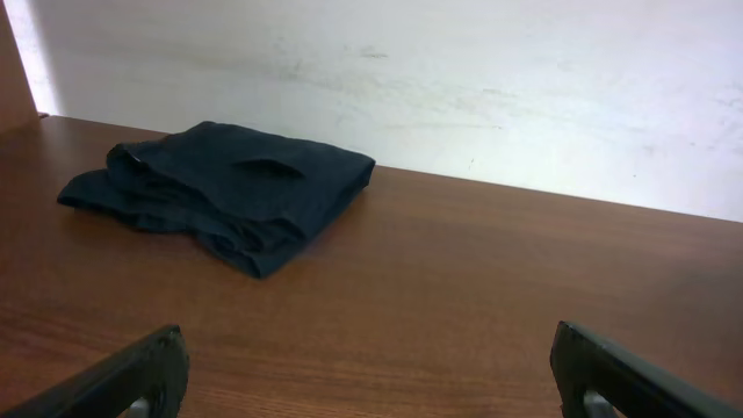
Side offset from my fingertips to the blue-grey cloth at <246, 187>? 14.4 cm left
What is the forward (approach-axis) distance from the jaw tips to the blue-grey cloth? 32.4 cm
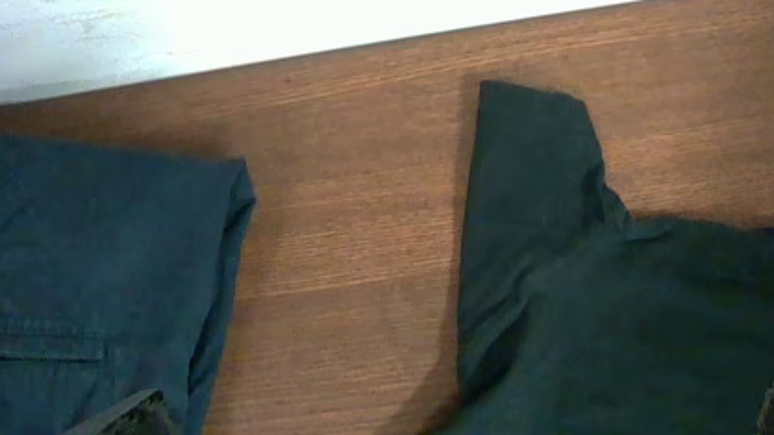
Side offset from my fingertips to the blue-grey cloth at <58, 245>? 21.8 cm left
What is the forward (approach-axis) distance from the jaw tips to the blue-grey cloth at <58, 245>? 20.3 cm
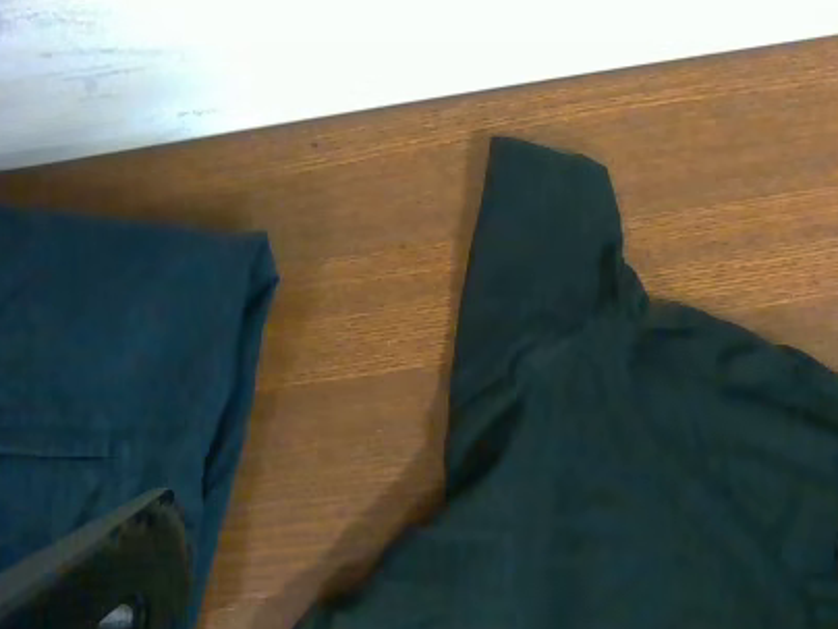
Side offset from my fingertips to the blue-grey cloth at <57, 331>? 22.0 cm left
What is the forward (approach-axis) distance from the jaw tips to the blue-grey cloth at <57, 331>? 20.4 cm
